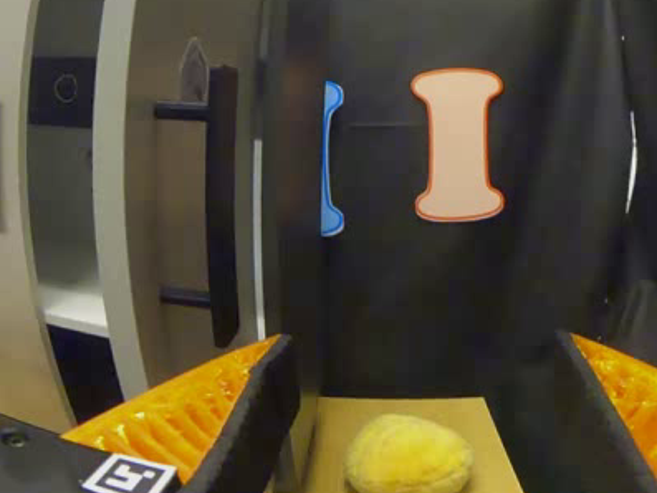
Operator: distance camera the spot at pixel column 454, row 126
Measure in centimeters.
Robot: Close to 41.7 cm.
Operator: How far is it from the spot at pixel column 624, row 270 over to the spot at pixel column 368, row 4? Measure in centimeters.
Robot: Roughly 33.5 cm in a straight line.
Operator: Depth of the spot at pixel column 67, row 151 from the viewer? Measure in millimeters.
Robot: 350 mm.
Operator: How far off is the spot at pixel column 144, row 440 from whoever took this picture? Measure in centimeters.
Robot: Approximately 9.9 cm.
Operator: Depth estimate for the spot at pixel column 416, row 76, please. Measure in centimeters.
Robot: Somewhere near 41.0 cm.
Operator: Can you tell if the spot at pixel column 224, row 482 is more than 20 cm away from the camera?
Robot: No
